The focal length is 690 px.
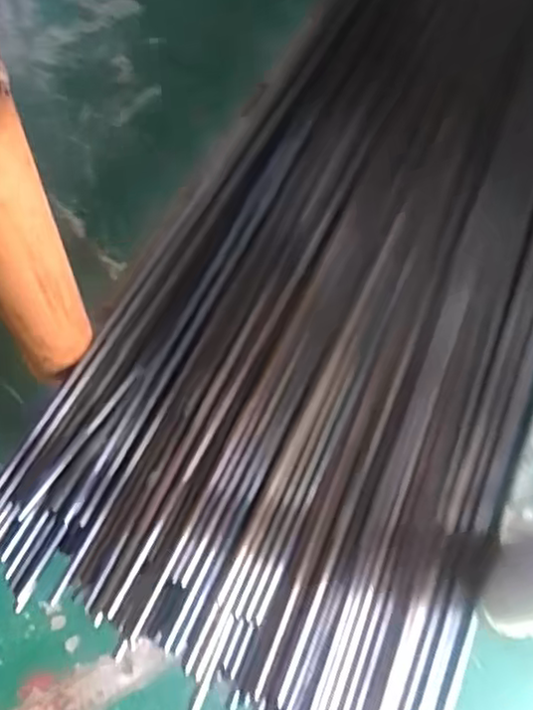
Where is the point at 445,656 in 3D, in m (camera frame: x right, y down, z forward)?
(0.172, 0.296, 0.742)

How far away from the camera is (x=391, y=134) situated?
3.371ft

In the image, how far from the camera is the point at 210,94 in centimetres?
190.0

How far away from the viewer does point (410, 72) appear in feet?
3.526

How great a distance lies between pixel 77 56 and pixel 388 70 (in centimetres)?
117.2

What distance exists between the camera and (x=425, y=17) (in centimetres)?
113.5

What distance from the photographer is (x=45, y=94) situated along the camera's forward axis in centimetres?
180.0

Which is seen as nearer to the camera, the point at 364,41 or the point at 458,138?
the point at 458,138

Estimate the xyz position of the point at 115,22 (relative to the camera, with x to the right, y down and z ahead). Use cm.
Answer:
(-44.5, -97.9, 192.0)

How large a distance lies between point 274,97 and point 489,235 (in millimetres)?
391

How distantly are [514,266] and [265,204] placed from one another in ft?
1.117

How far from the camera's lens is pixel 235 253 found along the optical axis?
0.934 metres

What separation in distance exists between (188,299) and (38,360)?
0.213 metres

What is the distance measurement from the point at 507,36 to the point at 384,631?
89.4 cm

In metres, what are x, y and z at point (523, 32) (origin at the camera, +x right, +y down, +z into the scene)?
(0.396, -0.513, 1.108)

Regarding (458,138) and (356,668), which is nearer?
(356,668)

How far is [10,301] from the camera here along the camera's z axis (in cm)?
67.7

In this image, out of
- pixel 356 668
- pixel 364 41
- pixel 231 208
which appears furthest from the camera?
pixel 364 41

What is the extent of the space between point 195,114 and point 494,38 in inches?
38.80

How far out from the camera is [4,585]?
4.211 feet

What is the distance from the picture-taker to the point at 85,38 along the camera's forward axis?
192.6 cm

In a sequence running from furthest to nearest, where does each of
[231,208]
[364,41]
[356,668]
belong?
[364,41] > [231,208] > [356,668]
